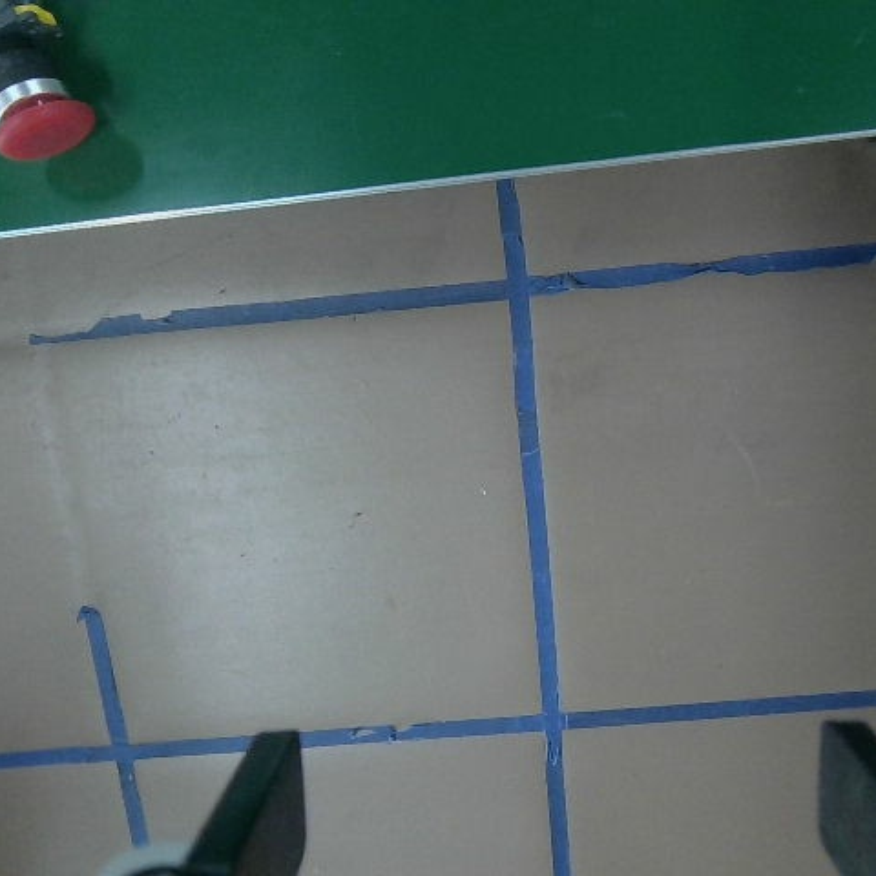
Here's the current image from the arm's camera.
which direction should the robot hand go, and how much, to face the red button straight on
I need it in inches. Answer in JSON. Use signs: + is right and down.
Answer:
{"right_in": -7.3, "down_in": -6.2}
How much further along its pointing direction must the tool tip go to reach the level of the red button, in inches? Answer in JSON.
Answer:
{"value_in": 7.2}
